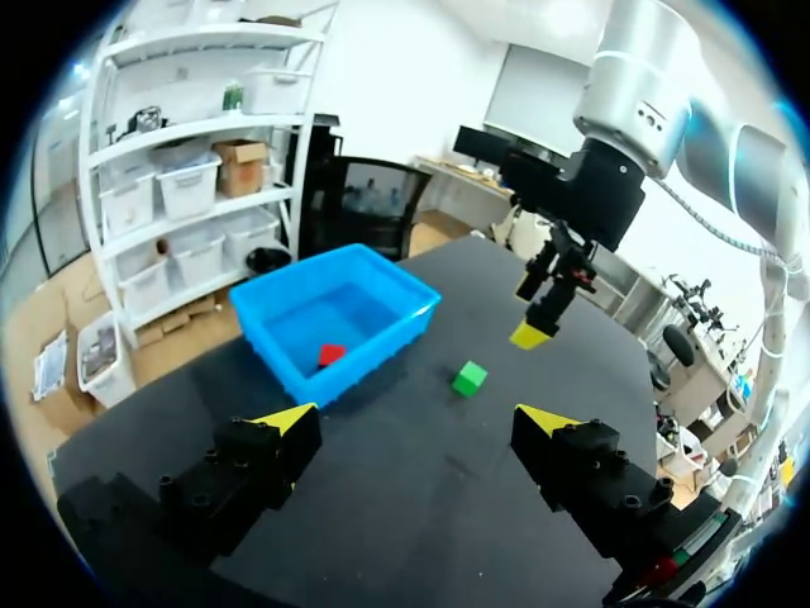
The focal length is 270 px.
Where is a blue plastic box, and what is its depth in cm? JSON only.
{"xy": [295, 304], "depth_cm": 36.2}
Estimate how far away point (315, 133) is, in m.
1.338
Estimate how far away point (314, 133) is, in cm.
133.1
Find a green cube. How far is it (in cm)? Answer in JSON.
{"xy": [471, 378], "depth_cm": 32.5}
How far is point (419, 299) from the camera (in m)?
0.380
